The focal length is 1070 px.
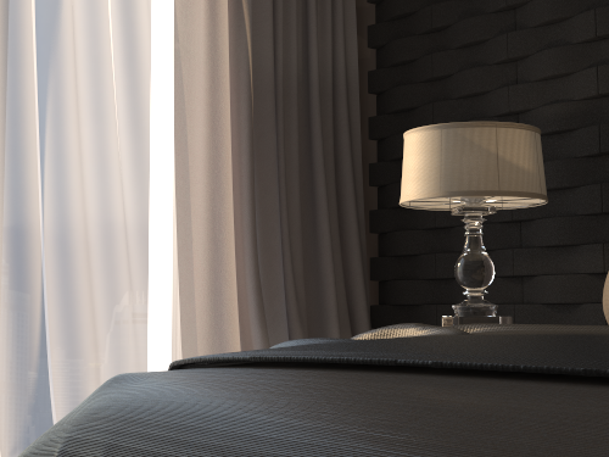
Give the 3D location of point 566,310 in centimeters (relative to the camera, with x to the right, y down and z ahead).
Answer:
(91, 28, 372)

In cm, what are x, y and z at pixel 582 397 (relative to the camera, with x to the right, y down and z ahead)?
(30, 18, 117)

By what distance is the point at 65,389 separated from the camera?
3.63 m

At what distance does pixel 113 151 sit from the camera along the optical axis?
3753 millimetres

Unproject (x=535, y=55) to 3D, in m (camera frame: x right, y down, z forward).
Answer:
(0.83, -0.62, 3.84)

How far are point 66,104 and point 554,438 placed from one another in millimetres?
2831

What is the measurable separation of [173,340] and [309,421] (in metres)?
2.63

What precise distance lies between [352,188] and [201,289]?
87 centimetres

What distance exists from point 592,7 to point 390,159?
3.63 ft

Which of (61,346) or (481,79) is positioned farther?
(481,79)

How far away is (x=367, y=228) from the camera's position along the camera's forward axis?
468cm

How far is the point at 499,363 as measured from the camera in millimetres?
1345

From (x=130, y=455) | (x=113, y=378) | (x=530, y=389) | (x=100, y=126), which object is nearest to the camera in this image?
(x=530, y=389)

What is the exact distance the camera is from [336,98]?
4577mm

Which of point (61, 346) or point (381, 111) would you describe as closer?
point (61, 346)

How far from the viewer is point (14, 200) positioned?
350 cm

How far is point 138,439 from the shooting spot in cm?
162

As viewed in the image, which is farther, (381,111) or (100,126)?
(381,111)

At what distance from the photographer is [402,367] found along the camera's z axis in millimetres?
1557

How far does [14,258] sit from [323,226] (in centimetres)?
132

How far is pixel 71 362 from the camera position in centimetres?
363

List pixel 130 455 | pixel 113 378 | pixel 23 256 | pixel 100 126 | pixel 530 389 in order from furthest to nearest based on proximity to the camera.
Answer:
pixel 100 126 > pixel 23 256 > pixel 113 378 > pixel 130 455 > pixel 530 389

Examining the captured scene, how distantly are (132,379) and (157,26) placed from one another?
231 cm
